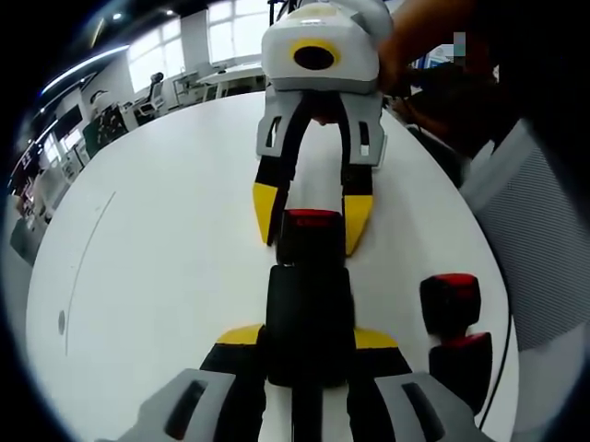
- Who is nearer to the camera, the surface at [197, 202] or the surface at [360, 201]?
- the surface at [360, 201]
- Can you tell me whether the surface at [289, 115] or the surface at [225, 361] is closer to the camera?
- the surface at [225, 361]
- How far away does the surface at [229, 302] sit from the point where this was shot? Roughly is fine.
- 0.13 meters
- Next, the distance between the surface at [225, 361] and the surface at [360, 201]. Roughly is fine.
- 0.13 meters
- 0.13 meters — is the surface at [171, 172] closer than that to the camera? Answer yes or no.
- no
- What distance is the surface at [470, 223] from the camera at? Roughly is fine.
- 0.18 meters
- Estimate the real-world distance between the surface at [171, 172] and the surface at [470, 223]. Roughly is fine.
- 0.42 meters
